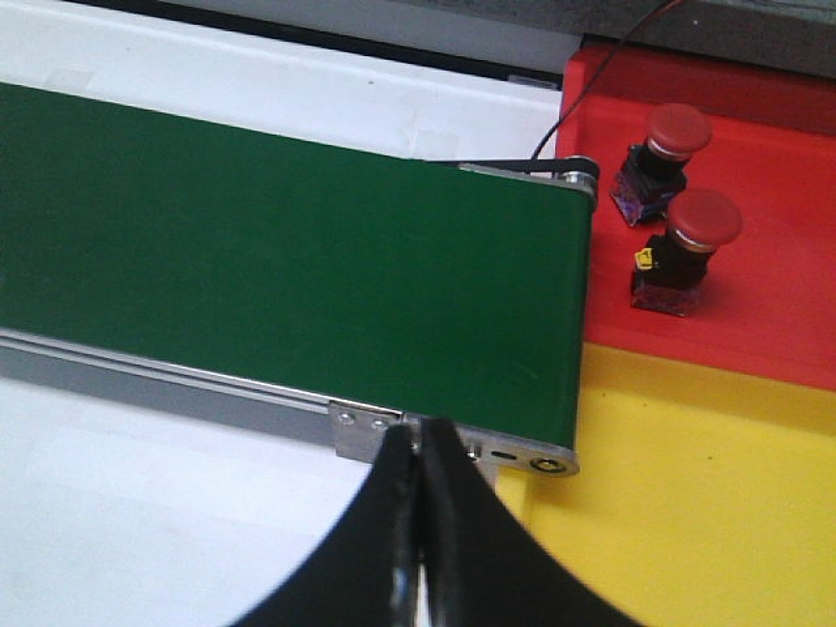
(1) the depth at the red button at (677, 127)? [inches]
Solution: Somewhere near 14.8 in.
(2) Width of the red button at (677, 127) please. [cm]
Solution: Around 3.6 cm across.
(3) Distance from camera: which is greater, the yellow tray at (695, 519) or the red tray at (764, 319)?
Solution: Farther: the red tray
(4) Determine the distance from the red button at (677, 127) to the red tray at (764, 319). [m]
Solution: Approximately 0.131 m.
